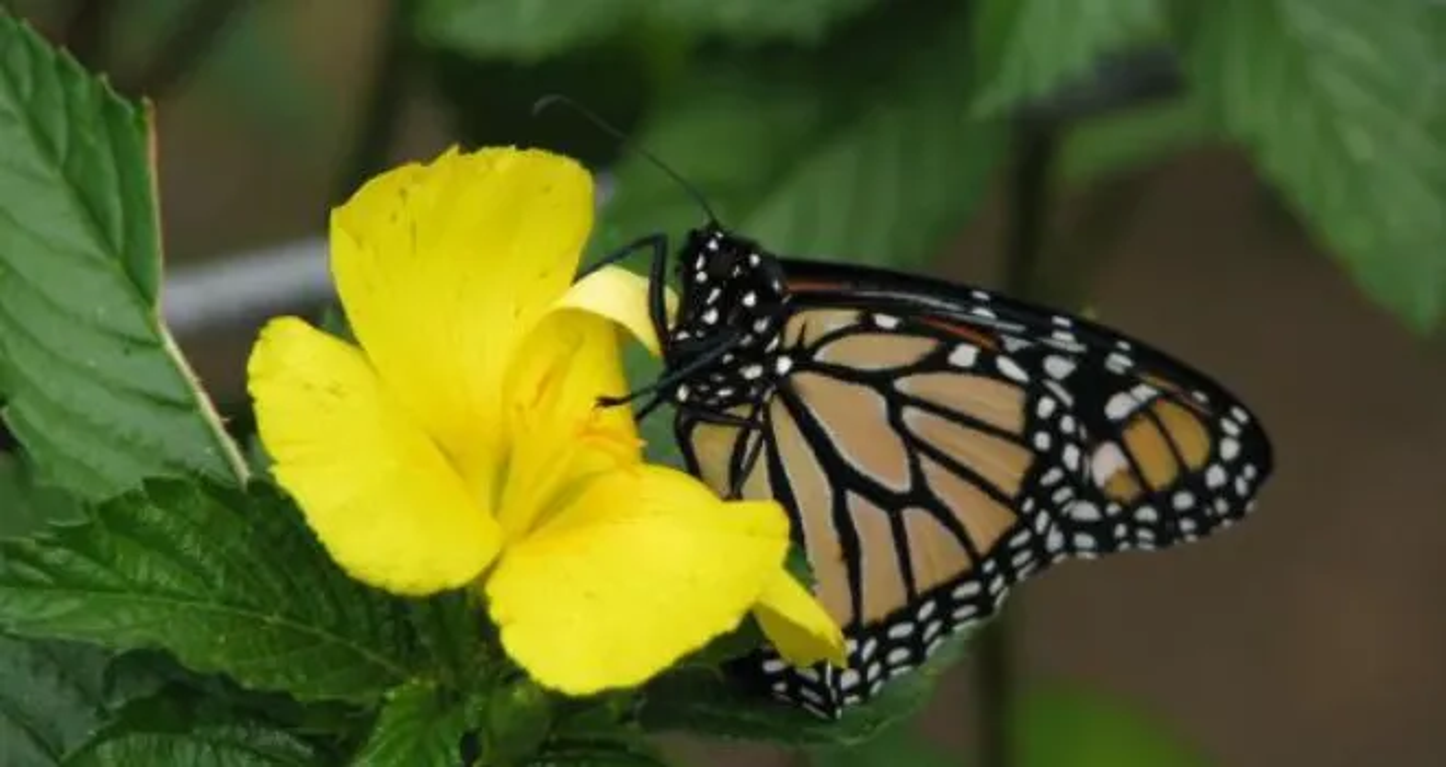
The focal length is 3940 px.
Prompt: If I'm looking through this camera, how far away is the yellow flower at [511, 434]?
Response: about 28.9 centimetres

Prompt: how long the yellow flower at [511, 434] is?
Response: about 4.0 centimetres

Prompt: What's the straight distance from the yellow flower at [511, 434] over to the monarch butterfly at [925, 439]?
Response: about 7.7 centimetres

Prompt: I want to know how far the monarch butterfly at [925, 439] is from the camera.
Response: about 35.8 centimetres

